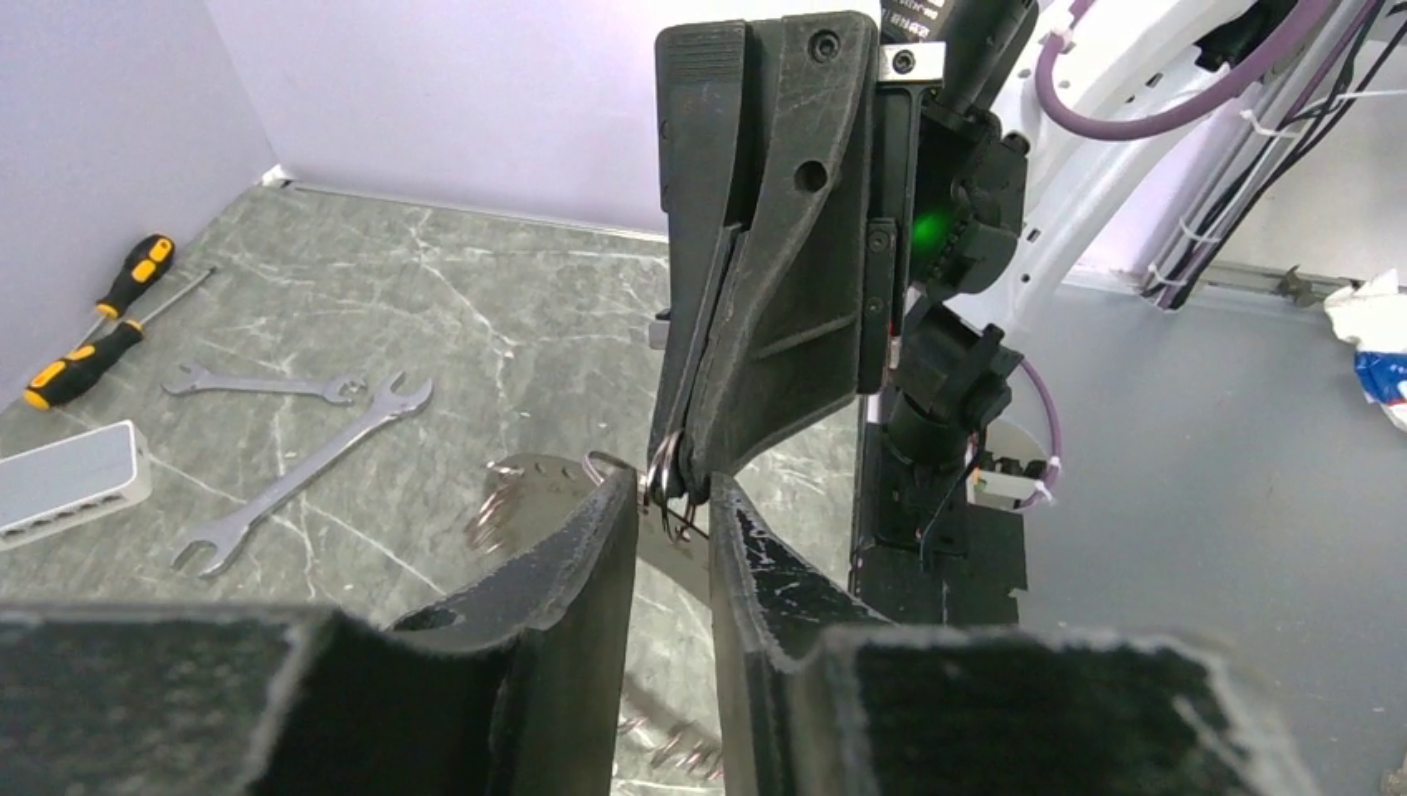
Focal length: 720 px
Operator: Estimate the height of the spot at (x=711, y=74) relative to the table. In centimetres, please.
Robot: about 38.9 cm
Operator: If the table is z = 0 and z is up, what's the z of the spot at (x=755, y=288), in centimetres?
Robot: about 36.6 cm
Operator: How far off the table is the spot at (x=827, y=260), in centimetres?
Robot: about 35.3 cm
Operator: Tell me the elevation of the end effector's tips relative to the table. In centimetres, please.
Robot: about 34.7 cm
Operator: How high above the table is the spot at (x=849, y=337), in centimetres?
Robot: about 33.4 cm
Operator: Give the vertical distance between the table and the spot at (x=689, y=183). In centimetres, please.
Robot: about 37.2 cm
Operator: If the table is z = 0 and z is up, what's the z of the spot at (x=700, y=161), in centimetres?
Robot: about 37.5 cm
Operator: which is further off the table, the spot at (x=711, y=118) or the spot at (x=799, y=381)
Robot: the spot at (x=711, y=118)
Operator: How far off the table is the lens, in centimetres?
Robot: about 47.2 cm
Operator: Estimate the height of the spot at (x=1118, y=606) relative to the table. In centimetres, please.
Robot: about 0.0 cm
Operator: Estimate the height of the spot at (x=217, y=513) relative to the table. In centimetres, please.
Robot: about 0.0 cm
